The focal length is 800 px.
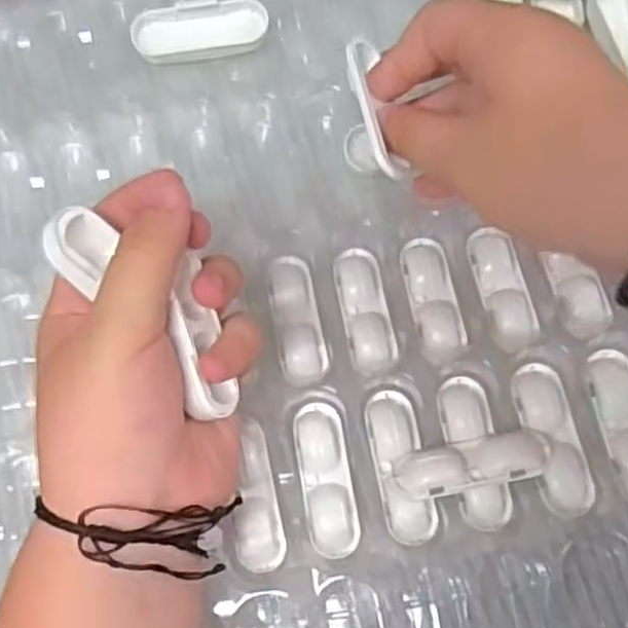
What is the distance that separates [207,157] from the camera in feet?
1.26

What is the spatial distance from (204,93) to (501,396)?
0.20m

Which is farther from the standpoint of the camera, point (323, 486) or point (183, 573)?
point (323, 486)

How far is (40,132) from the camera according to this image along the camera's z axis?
1.257 ft

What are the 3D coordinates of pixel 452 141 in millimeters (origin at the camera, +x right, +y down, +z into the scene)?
(47, -59, 276)

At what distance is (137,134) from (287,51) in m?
0.09

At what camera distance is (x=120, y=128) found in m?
0.39

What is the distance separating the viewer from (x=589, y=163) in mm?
256

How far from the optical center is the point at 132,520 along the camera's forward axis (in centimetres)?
25.2

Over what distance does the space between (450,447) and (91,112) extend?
234 millimetres

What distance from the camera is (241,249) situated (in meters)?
0.37

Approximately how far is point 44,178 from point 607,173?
0.825 ft

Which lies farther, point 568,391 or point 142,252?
point 568,391

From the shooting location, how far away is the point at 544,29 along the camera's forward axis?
0.27m

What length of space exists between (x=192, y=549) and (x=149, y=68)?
243 millimetres

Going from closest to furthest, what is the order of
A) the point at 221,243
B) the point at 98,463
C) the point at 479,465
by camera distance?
the point at 98,463 → the point at 479,465 → the point at 221,243

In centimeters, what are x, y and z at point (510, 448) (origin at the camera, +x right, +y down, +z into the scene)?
(7.8, 5.4, 31.9)

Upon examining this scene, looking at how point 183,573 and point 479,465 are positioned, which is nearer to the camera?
point 183,573

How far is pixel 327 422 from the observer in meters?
0.33

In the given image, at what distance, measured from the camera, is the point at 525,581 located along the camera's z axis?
31.4cm

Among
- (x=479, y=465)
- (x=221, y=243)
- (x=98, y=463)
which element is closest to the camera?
(x=98, y=463)

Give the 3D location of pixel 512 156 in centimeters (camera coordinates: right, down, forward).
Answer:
(6.5, -5.1, 26.5)

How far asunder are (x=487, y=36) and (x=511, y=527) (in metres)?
0.18
